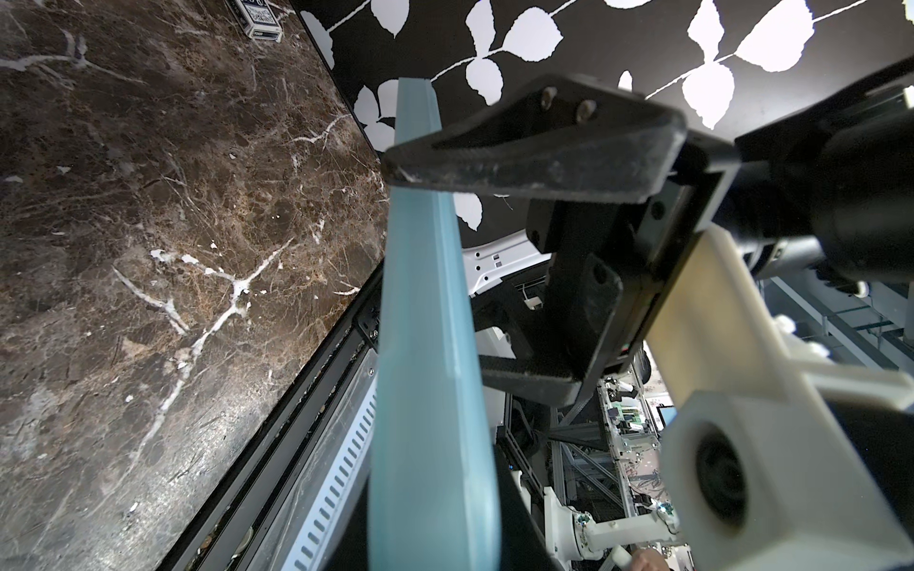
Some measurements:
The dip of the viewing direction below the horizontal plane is 23 degrees.
